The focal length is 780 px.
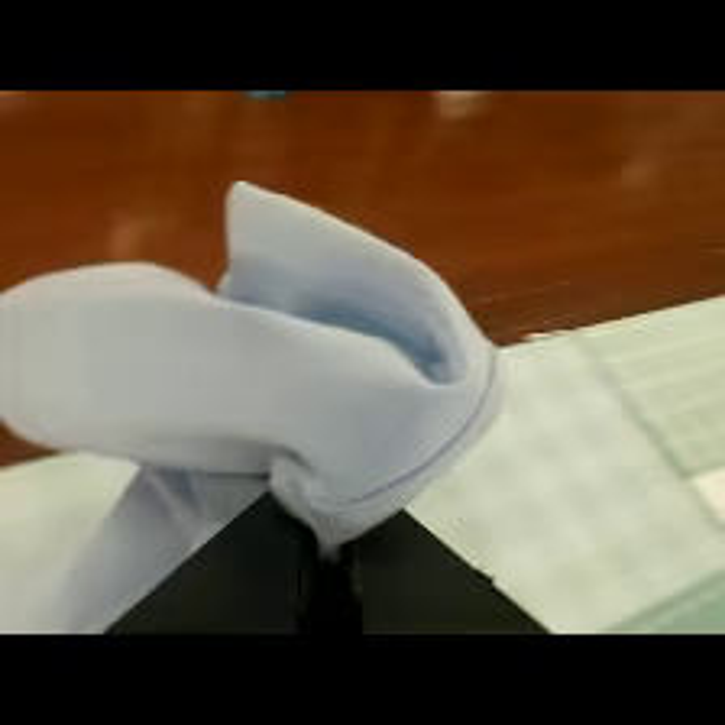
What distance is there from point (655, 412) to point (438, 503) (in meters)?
0.365

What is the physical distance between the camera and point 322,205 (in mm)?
1119

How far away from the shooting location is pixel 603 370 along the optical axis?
103.4 cm

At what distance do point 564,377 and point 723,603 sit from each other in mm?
319

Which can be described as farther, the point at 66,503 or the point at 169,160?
the point at 169,160

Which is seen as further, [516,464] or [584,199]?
[584,199]

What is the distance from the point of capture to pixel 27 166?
1.002 meters

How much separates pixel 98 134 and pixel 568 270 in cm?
70.7

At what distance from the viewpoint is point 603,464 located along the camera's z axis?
0.935 meters

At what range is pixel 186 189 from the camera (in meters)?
1.063

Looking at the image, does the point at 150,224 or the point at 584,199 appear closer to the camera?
the point at 150,224

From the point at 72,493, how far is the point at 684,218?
1.125 meters

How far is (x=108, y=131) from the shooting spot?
1.092 m

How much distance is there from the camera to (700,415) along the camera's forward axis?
3.385ft

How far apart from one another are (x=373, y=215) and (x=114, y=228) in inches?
14.61

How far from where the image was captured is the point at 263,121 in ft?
3.957

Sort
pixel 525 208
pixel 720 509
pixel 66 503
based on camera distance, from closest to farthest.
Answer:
pixel 66 503 → pixel 720 509 → pixel 525 208

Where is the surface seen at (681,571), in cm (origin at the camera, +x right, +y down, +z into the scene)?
(38.5, 22.0, 87.1)

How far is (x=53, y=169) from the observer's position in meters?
1.013

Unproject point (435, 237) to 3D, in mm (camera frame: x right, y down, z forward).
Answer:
(142, -201, 1136)

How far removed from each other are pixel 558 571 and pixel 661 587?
12.5cm

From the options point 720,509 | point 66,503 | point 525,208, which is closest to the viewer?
point 66,503

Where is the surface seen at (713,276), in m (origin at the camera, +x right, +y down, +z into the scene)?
(0.609, -0.160, 1.260)
